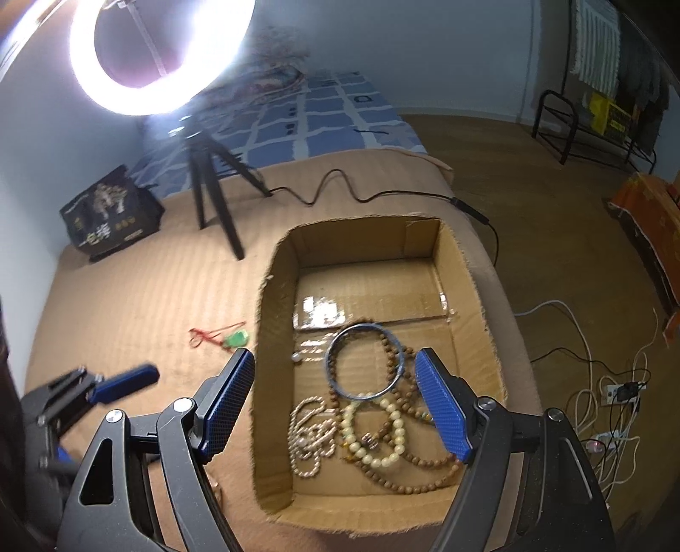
distance camera the spot at pixel (192, 218)
Give it in centimeters.
approx. 41cm
distance camera the spot at pixel (489, 159)
Give it in centimeters.
approx. 97cm
distance camera the spot at pixel (207, 329)
Give it in centimeters.
approx. 28cm
distance camera the spot at pixel (257, 322)
Give it in centimeters.
approx. 20cm
distance camera the spot at pixel (334, 256)
Give it in centimeters.
approx. 29cm
distance camera the spot at pixel (407, 195)
Give it in centimeters.
approx. 36cm
